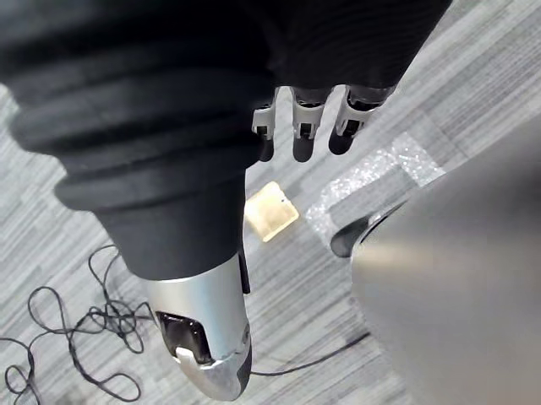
depth separation the spot at pixel (232, 387) to the spot at pixel (403, 110): 0.464 meters
distance from camera to the spot at pixel (81, 51): 0.033 meters
the spot at pixel (467, 342) depth: 0.107 meters
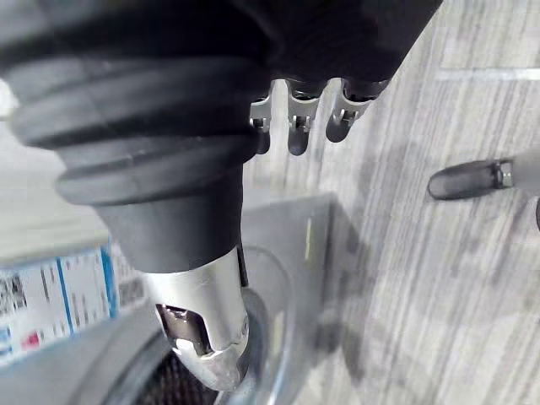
distance from camera to the spot at pixel (283, 289): 0.499 meters
the spot at pixel (479, 199) depth: 0.489 meters
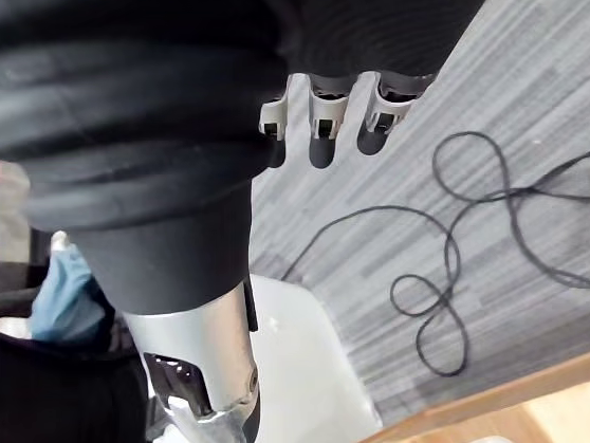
distance from camera to the spot at pixel (282, 437): 0.560 meters
the spot at pixel (222, 364) depth: 0.074 meters
